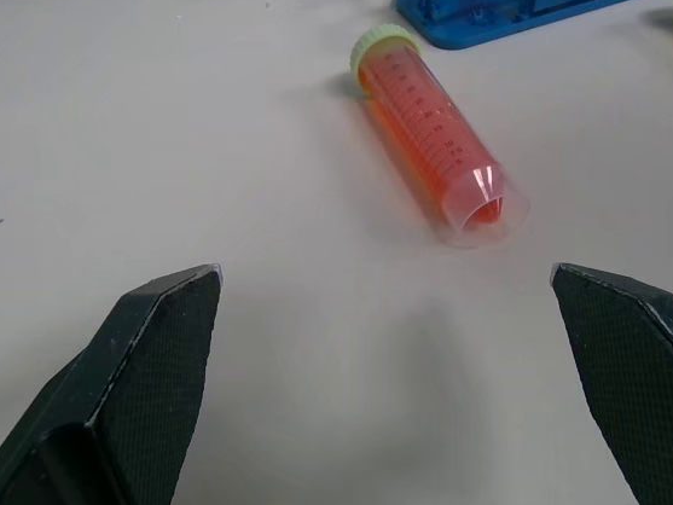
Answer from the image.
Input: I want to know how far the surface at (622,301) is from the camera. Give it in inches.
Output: 3.0 in
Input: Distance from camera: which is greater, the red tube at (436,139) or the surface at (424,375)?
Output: the red tube at (436,139)
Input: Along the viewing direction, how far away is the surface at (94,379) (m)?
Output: 0.061 m
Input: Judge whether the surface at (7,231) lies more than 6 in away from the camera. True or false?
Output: true
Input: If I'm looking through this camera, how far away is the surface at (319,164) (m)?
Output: 0.209 m
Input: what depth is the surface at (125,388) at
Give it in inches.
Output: 2.5 in
